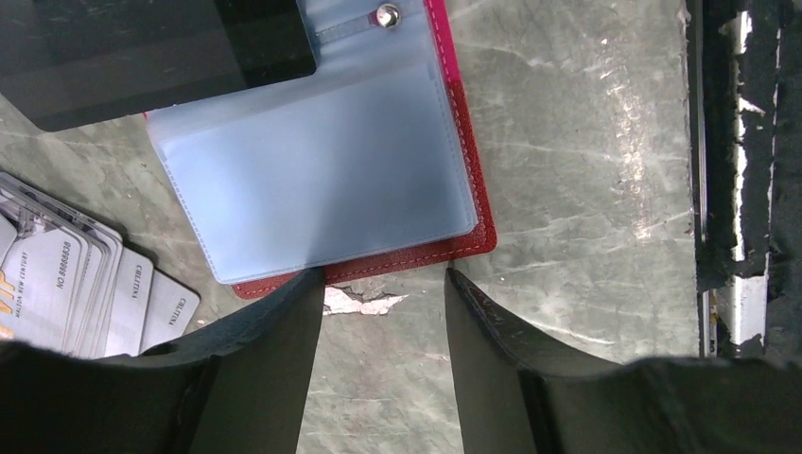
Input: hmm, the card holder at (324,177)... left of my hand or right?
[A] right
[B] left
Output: [B] left
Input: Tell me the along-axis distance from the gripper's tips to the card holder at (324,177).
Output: 1.1 centimetres
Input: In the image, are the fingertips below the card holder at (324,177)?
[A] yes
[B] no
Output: [A] yes
